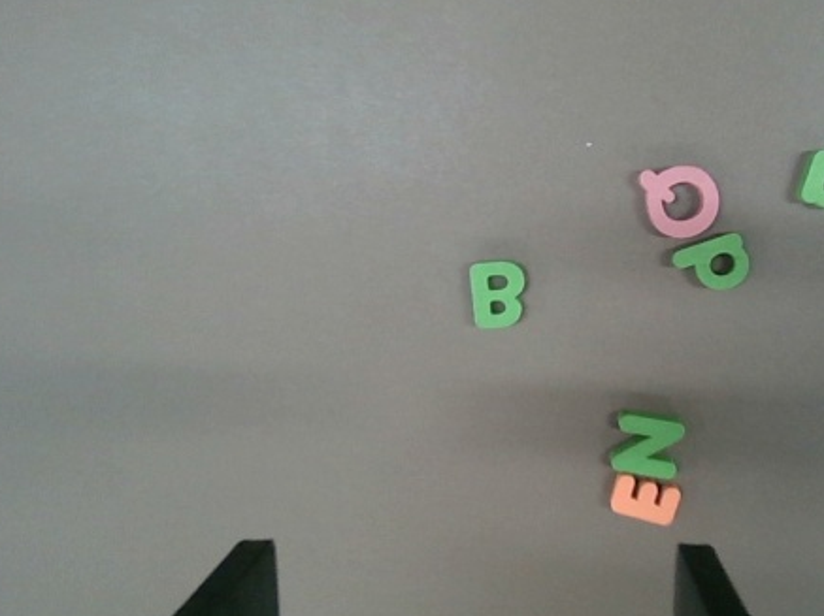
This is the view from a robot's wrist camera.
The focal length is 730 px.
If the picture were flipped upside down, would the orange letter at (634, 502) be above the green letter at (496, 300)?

yes

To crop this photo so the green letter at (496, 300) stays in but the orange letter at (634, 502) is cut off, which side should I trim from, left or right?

right

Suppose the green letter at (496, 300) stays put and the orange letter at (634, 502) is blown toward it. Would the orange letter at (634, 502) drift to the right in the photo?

no

